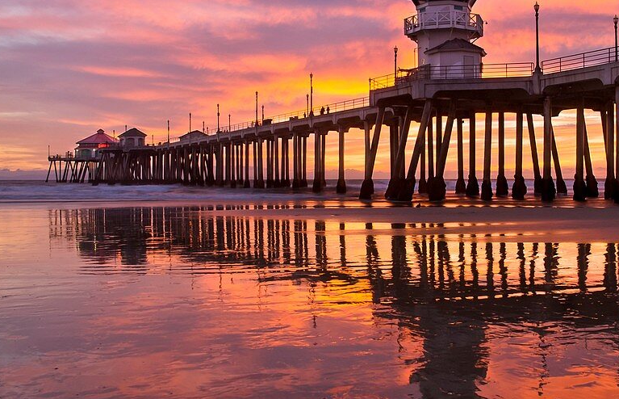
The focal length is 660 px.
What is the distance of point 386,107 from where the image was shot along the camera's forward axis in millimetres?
46376

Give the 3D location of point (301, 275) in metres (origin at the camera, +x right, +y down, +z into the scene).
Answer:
(-0.12, 1.22, 10.69)

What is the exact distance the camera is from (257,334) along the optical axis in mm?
6579

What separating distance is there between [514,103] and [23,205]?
1310 inches

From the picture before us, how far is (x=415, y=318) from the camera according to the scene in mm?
7245

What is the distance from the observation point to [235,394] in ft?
15.6

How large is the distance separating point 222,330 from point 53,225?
58.8ft

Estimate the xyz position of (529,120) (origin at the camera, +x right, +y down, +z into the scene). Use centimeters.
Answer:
(1695, -608, 5001)

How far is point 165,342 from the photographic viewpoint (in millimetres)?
6383

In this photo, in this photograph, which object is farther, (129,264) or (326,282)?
(129,264)

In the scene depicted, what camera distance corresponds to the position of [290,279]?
34.0ft

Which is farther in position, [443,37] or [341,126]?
[341,126]

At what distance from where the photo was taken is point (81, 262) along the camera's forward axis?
42.0ft

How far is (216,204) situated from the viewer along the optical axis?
40.8m

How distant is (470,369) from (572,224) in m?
17.1

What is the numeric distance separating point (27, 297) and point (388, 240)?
9269mm

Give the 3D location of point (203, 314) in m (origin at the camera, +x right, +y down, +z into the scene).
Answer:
(-1.19, 1.30, 7.69)

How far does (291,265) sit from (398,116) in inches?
1534

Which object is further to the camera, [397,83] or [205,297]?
[397,83]

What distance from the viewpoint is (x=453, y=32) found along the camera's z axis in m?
48.0

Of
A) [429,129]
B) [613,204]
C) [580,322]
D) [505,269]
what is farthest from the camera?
[429,129]

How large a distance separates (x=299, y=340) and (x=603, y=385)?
276cm

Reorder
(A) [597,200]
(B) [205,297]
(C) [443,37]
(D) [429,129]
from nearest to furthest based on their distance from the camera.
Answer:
1. (B) [205,297]
2. (A) [597,200]
3. (C) [443,37]
4. (D) [429,129]
